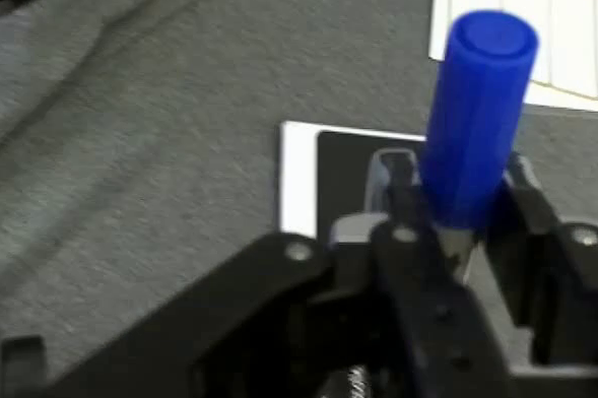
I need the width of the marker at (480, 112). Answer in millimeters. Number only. 17
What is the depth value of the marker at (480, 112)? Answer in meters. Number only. 0.139
